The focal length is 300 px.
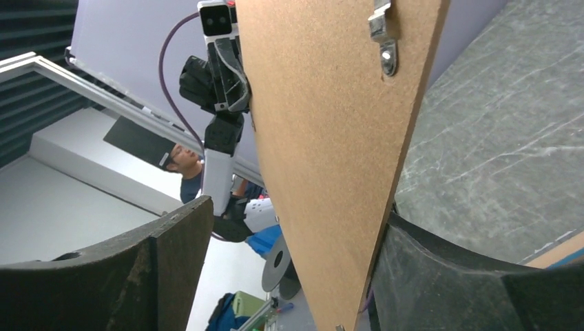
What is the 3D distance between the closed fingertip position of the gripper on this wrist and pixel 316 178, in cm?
3.0

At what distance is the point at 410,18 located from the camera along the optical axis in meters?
0.065

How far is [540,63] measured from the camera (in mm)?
492

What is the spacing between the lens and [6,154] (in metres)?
3.154

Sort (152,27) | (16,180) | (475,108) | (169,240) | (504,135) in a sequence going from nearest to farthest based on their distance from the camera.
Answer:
(169,240), (504,135), (475,108), (152,27), (16,180)

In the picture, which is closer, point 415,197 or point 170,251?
point 170,251

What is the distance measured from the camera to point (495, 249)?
406 millimetres

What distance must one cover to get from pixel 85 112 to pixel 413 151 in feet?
14.261

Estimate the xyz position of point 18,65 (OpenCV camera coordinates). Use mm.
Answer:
(-786, -276, 833)

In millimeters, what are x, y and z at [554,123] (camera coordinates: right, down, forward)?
(366, -57, 420)

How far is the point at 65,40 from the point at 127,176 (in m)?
1.628

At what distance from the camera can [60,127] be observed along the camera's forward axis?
349.0 cm

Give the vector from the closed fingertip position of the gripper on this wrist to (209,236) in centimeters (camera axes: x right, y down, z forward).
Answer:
(-3.6, 1.6, -0.8)

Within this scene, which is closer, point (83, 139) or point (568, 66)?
point (568, 66)

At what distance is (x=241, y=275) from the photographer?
352.0 cm

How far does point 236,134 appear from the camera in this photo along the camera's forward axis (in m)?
0.525

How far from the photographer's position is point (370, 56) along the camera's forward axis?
84 mm

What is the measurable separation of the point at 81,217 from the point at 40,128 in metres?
1.149

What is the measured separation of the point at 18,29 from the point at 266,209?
3.487 m

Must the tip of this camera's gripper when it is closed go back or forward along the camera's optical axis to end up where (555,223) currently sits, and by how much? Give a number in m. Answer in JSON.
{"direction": "forward", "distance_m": 0.207}

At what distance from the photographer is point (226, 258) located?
3593 millimetres

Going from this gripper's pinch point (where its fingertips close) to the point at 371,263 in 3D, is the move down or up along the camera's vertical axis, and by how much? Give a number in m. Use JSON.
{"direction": "down", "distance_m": 0.022}

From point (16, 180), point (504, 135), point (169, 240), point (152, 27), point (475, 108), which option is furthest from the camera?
point (16, 180)

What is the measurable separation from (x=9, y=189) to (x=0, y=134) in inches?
22.46

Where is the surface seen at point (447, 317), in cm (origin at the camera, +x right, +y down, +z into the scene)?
(3.2, 3.2, 6.3)

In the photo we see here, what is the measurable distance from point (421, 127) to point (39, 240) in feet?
12.124

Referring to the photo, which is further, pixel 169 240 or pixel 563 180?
pixel 563 180
